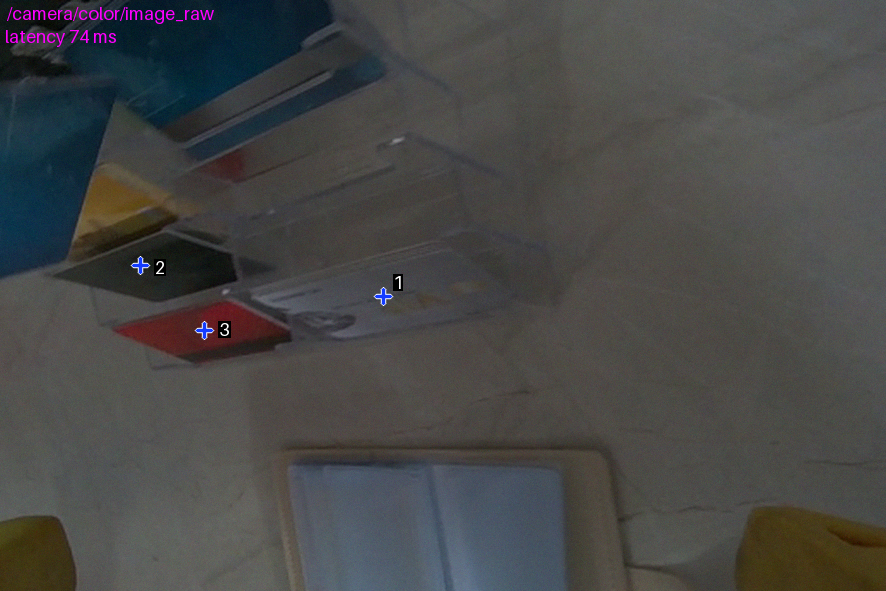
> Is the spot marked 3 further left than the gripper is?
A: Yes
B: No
A
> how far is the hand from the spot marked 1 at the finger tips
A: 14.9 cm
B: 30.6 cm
A
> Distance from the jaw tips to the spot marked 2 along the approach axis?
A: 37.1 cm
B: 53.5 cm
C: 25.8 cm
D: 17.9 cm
D
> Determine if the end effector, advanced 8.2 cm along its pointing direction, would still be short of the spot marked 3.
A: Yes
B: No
A
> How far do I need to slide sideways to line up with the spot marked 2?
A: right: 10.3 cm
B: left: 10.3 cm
B
